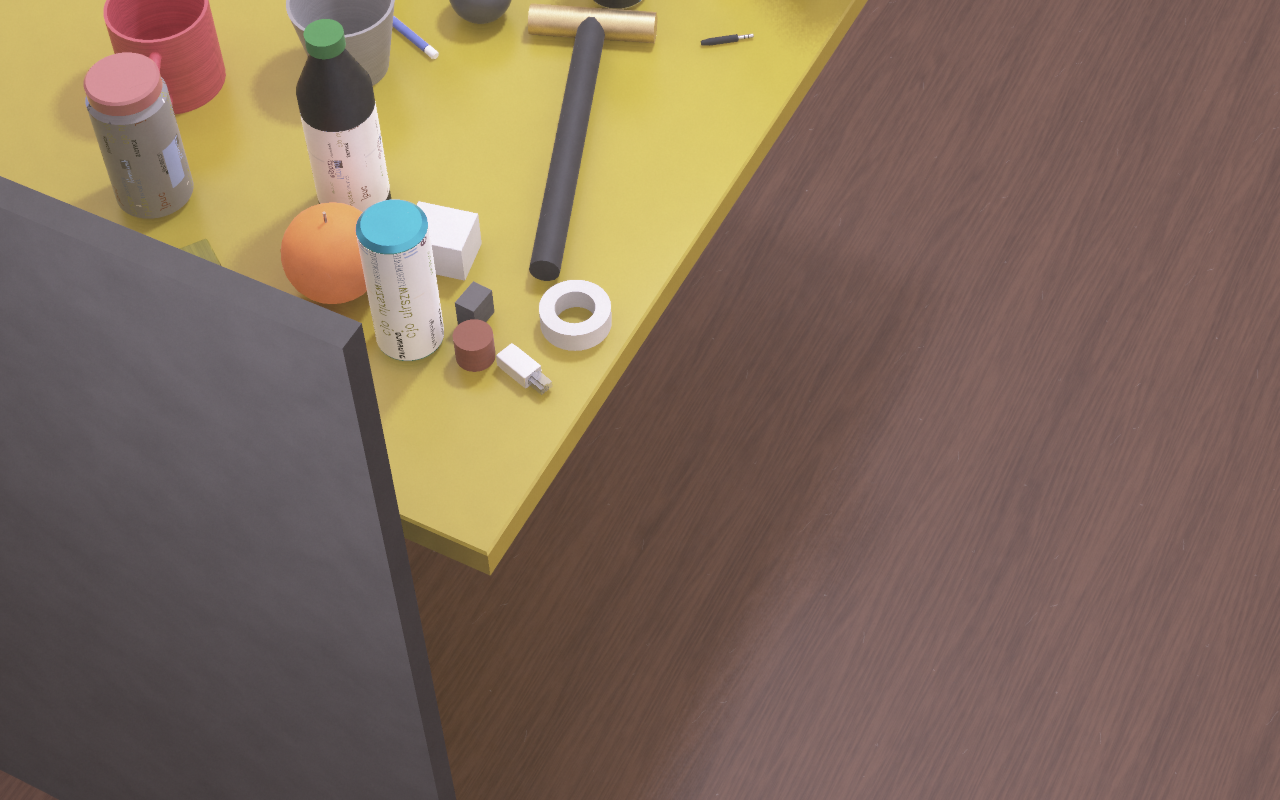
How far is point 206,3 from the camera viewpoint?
175.7 centimetres

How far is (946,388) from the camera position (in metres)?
2.38

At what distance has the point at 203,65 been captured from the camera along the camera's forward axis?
5.823 feet

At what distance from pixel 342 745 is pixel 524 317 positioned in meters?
0.36

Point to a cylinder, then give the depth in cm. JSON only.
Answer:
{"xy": [474, 345], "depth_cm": 160.5}

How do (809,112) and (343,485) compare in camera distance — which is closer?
(343,485)

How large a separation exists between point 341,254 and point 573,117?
0.25 meters

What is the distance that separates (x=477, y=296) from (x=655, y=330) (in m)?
0.81

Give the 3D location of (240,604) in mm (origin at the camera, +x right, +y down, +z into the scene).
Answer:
(-283, 145, 1494)

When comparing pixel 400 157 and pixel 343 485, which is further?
pixel 400 157

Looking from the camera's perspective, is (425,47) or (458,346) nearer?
(458,346)

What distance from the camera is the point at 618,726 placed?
6.973ft

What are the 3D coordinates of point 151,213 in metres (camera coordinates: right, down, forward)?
(-0.397, -0.151, 1.712)

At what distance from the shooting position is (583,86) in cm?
177.2

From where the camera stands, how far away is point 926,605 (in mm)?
2204

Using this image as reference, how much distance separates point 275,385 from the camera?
1.22m

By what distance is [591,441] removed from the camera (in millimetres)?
2340

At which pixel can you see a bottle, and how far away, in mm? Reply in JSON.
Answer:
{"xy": [340, 121], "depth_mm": 1616}

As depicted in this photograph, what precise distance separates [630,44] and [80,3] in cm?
49.5
